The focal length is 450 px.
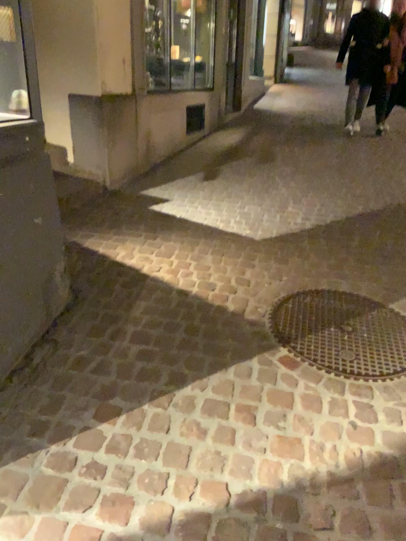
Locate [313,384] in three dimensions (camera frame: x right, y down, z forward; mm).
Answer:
(447, 485, 1816)

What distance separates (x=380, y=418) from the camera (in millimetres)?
1672

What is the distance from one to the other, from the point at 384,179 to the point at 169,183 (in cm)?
196

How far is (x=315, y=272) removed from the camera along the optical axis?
2648 mm

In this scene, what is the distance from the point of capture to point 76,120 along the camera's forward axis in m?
3.89

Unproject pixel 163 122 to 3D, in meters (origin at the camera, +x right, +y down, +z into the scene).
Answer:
(-0.40, -1.46, 4.62)

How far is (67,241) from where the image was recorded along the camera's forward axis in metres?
2.88

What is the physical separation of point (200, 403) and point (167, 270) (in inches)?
40.7

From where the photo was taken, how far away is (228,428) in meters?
1.60

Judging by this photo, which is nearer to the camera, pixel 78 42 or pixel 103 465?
pixel 103 465

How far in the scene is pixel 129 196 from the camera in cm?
374

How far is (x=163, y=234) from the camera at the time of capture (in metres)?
3.06

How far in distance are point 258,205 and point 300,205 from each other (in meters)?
0.34

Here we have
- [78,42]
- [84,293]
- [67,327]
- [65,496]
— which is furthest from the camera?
[78,42]

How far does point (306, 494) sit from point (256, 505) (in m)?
0.17

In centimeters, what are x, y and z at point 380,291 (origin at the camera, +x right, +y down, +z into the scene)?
(95, 14, 240)

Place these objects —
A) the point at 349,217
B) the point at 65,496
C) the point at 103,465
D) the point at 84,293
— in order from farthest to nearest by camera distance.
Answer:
the point at 349,217
the point at 84,293
the point at 103,465
the point at 65,496

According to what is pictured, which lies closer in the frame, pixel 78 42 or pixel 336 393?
pixel 336 393

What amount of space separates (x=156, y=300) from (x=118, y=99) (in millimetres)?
2133

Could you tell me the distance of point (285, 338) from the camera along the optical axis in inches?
81.5

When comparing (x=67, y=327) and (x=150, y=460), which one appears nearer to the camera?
(x=150, y=460)

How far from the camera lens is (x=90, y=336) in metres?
2.03

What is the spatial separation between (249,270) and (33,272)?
123 cm
